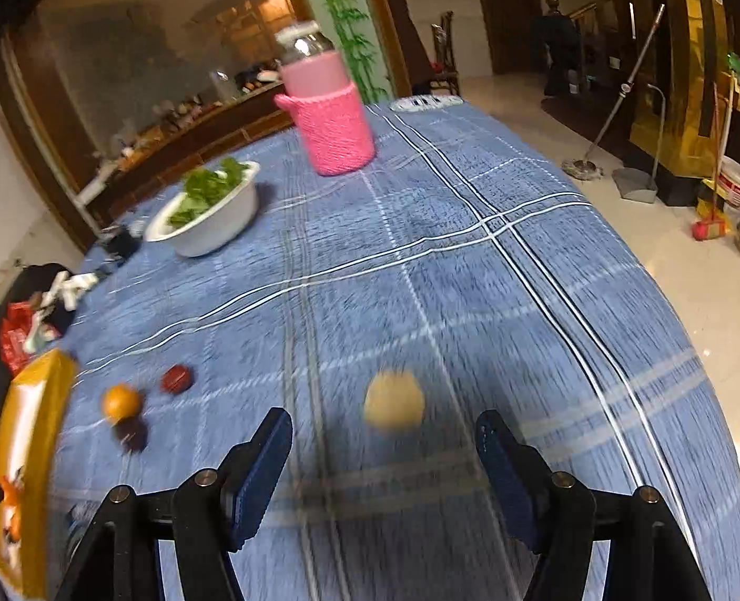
the spot at (x=518, y=571) depth (metres): 0.084
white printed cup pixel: White printed cup not visible
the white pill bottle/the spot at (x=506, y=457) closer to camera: Not in view
distance camera to the spot at (x=592, y=311) (metres): 0.148
